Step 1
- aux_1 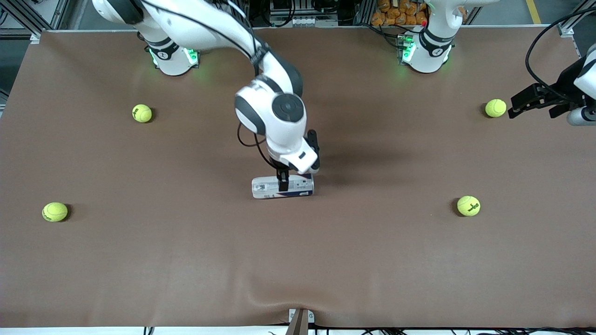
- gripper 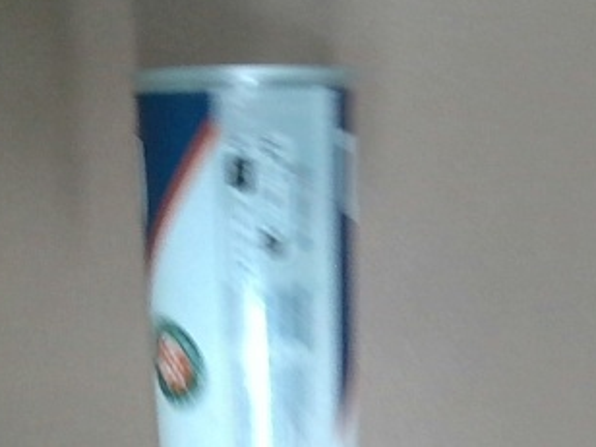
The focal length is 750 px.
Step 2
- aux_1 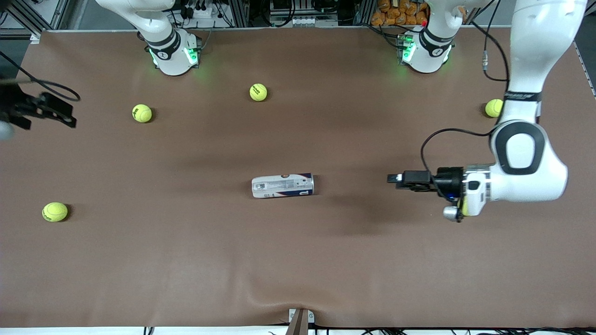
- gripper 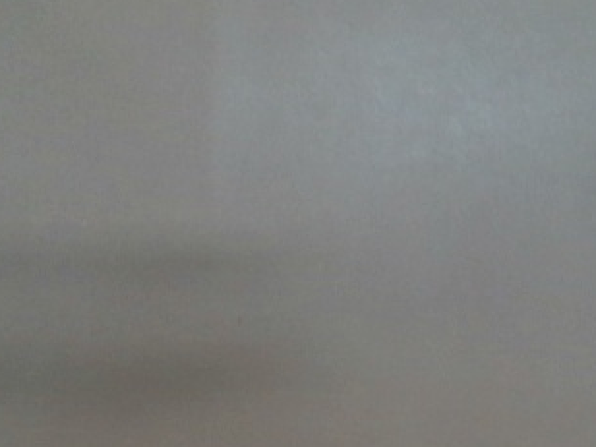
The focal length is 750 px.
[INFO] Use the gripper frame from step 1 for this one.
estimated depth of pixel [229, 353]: 23.3 cm.
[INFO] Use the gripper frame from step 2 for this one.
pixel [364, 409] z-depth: 65.0 cm.
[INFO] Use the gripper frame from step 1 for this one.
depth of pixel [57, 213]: 30.2 cm.
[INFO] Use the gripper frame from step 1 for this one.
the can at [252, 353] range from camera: 23.2 cm.
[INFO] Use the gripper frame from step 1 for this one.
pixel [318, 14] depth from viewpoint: 29.4 cm.
